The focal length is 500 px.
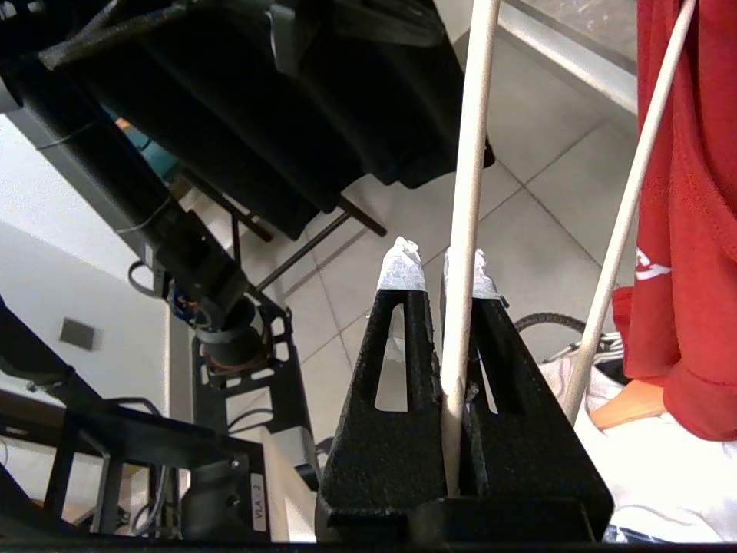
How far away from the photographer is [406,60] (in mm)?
469

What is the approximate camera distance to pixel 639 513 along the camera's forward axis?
1.361ft

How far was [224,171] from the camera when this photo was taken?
0.628 m

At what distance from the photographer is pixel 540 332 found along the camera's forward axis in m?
0.950

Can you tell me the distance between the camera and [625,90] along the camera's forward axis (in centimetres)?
95.9

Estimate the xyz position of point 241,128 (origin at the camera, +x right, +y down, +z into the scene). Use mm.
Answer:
(-142, -166, 565)

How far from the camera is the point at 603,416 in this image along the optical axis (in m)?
0.493

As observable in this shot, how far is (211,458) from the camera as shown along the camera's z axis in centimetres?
35.8

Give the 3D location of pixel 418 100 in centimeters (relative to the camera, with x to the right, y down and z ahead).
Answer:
(5.2, -18.0, 50.6)

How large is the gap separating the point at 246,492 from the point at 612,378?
15.49 inches

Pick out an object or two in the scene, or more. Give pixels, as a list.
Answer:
- cream hanger (467, 192)

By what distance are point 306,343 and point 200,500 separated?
1103 mm

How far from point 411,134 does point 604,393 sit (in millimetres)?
351

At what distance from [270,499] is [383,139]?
15.04 inches

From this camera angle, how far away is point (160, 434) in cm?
34.4
